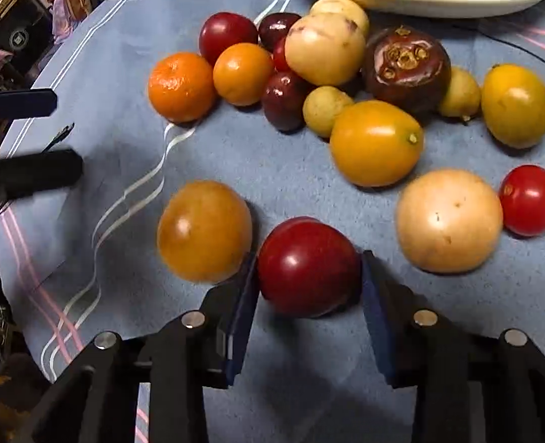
Estimate depth: the spot at (136, 112). Report lengths in centimetres. Number only.
21.8
how far away is the spot at (105, 184) from the camera in this shot
Report lengths in centimetres. Number only.
19.8
Which one is more distant from the lens: the spot at (319, 92) or the spot at (287, 229)?
spot at (319, 92)
Please verify whether the lens is less than 6.2 cm from the spot at (536, 250).
No
Report the point-to-point distance between the spot at (536, 250) and the spot at (287, 229). Report lengths in centimetres. Number only.
11.1
Measure the spot at (375, 132) to the spot at (319, 92), straight line. Report lengths in centimetres. Number only.
4.3
Estimate depth: the spot at (375, 132). Report lengths in centimetres. Number only.
11.2
What's the spatial distance between the spot at (136, 112) and the spot at (415, 192), in centimetres? Number only.
21.0
